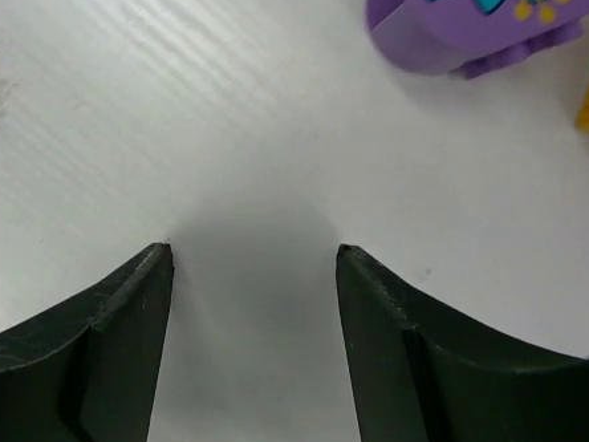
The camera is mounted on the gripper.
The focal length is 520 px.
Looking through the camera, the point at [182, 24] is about 0.145 m away.
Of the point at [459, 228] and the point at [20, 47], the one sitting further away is the point at [459, 228].
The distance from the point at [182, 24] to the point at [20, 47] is 0.046 m.
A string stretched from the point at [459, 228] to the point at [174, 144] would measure 0.090 m.
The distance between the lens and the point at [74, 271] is 0.146 m.
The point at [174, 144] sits 0.148 m from the camera.
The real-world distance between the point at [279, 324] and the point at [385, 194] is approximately 0.050 m.
